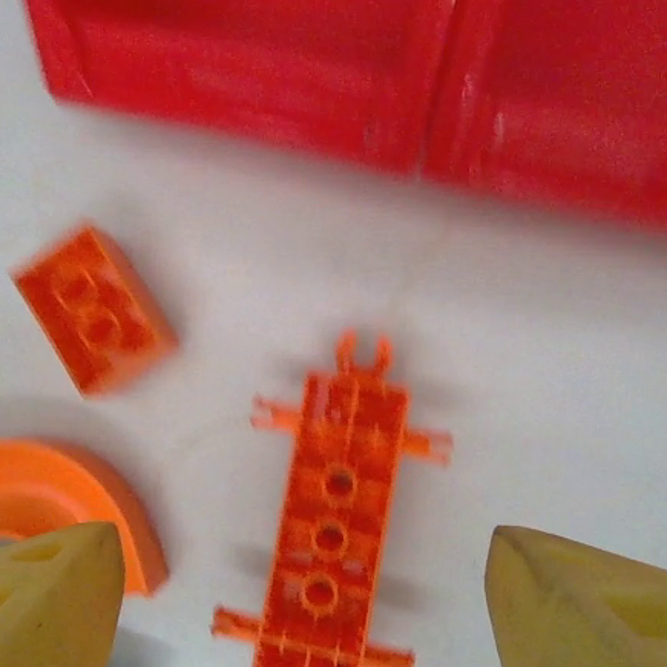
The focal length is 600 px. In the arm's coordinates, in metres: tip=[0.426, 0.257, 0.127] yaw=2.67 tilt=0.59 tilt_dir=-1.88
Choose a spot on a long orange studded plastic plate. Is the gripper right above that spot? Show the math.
Long orange studded plastic plate: at (339, 448)
Going straight down, the gripper lands at: (333, 486)
Error right in the picture ≈ 0.002 m
Error up in the picture ≈ 0.011 m
Picture right, in the arm's axes = (cos(yaw), sin(yaw)) = (cos(2.67), sin(2.67)) = (-0.891, 0.454)
Picture up, in the arm's axes = (-sin(yaw), cos(yaw)) = (-0.454, -0.891)
Move = error right · picture right + error up · picture up = 0.002 · (-0.891, 0.454) + 0.011 · (-0.454, -0.891) = (-0.007, -0.009) m
Goal = tip + move = (0.426, 0.257) + (-0.007, -0.009) = (0.419, 0.248) m
Length of the move = √((-0.007)² + (-0.009)²) = 0.011 m
Lined up (within 0.02 m)? 0.011 < 0.02, so yes
